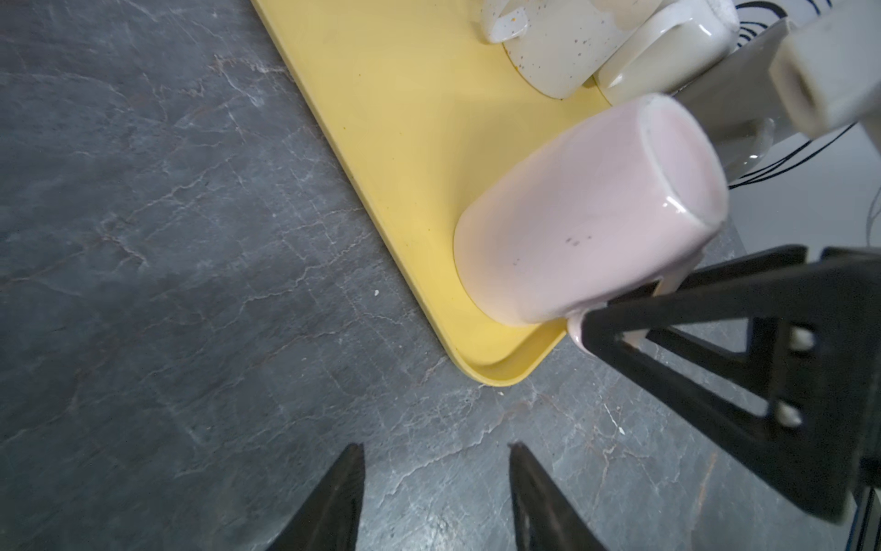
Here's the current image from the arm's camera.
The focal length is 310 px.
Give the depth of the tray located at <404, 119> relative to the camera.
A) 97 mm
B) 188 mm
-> B
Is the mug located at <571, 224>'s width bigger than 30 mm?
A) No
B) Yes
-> B
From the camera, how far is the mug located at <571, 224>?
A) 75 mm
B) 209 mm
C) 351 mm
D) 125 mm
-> D
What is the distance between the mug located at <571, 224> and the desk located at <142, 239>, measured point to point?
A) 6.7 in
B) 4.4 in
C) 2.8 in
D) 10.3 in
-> A
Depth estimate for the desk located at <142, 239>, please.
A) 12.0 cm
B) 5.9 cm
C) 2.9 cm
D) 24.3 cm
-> A
